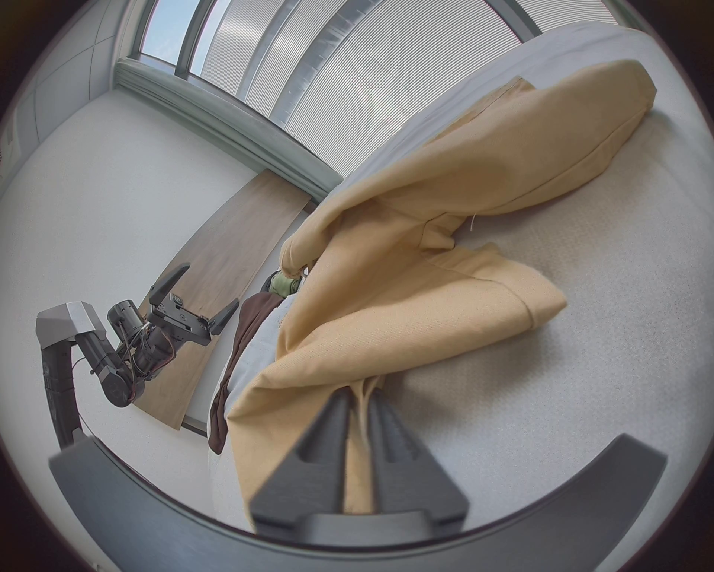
> I wonder if the spot at pixel column 420, row 419 is further away from the camera than the spot at pixel column 368, row 141. Format: JSON
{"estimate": false}
> Say the depth of the spot at pixel column 335, row 268. (Unit: metres) Format: JSON
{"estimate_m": 0.107}
> What's the range from the camera to the spot at pixel column 484, row 409 in metres? Format: JSON
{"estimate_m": 0.061}
> How far does the spot at pixel column 337, row 271 lie from the point of view of this shot in metres? Format: JSON
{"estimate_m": 0.107}
> From where this photo was taken, how far away is the spot at pixel column 288, row 371 in metres? Format: JSON
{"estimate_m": 0.084}
> What's the distance from my viewpoint to the spot at pixel column 220, row 294 in metres? Format: JSON
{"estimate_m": 0.781}
